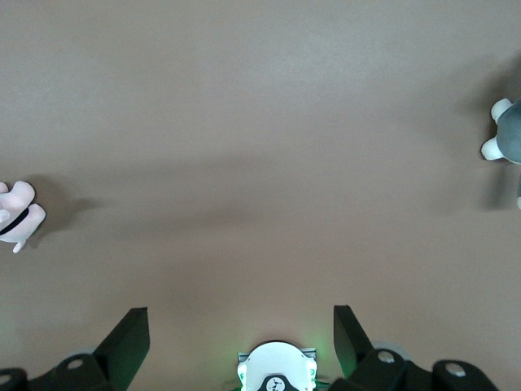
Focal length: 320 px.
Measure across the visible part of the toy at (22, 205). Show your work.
True size ≈ 13.6 cm
Opposite edges: (22, 182), (22, 247)
Apparent size = 247 - 182 = 65 px
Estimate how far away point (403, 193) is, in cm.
62.7
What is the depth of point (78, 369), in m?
0.100
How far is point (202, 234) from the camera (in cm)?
66.0
